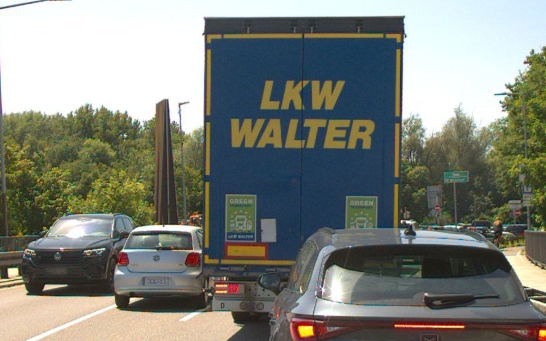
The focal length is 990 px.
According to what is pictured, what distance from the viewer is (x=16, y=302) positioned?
62.4 ft

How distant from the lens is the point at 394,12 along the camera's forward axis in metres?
12.6

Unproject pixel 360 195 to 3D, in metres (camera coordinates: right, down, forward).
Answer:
(1.11, 0.30, 12.60)

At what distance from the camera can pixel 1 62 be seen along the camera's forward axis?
33814 mm

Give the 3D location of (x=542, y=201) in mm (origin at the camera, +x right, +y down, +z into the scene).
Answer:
(13096, 1426, 48312)

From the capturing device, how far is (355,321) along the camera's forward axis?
538 centimetres

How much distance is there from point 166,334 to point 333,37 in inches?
174

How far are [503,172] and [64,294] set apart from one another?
43.1 meters

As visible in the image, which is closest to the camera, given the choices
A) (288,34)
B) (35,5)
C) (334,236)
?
(334,236)

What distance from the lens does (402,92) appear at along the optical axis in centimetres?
1265

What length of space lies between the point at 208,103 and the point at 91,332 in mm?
3540

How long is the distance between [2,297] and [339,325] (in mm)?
16277

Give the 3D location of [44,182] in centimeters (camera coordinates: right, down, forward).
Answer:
(-1114, 57, 4812)

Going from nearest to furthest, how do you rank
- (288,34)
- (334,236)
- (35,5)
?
1. (334,236)
2. (288,34)
3. (35,5)

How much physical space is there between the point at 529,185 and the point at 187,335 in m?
45.9

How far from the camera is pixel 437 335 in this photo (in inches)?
209

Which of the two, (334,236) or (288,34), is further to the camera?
(288,34)

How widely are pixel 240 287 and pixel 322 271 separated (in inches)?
285

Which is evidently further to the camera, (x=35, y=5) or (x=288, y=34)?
(x=35, y=5)

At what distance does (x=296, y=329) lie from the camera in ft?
18.7

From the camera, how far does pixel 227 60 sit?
42.2 ft

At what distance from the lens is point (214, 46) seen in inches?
507
